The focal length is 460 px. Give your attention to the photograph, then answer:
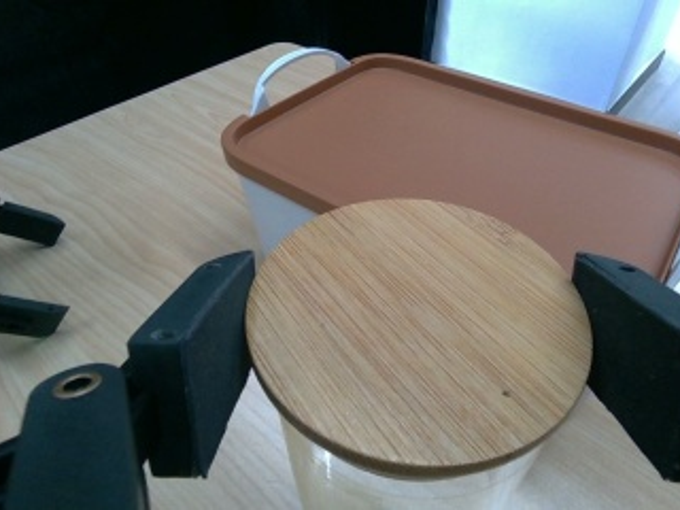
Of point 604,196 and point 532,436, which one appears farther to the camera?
point 604,196

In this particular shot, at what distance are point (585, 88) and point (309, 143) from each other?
1.743 m

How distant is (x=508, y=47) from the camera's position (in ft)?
5.728

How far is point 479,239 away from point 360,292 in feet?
0.091

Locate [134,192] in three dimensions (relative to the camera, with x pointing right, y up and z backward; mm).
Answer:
(-179, 55, -416)

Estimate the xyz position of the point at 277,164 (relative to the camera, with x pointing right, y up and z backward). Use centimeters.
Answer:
(-3.6, 5.3, -27.4)

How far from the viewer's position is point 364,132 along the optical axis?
0.298 m

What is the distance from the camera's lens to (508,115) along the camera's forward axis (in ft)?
1.006

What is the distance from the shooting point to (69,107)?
117.1cm

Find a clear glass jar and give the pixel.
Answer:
[389, 485]

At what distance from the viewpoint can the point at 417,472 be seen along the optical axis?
2.34 inches

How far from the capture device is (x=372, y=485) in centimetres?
6.9

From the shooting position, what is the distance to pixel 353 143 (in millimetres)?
288

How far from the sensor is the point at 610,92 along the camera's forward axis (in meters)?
1.608

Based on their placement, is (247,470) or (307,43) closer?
(247,470)

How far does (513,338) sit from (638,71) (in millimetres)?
2203

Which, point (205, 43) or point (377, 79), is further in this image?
point (205, 43)
